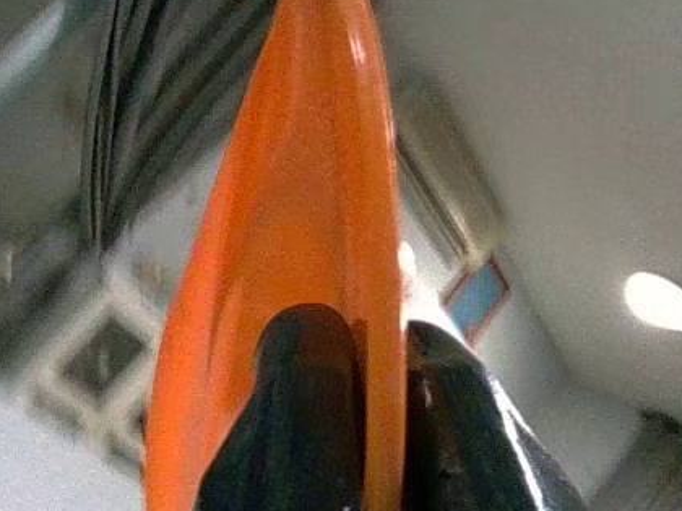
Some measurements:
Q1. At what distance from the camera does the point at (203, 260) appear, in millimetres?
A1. 211 millimeters

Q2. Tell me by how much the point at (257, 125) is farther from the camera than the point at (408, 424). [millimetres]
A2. 111 millimeters

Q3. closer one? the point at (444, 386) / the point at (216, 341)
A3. the point at (444, 386)

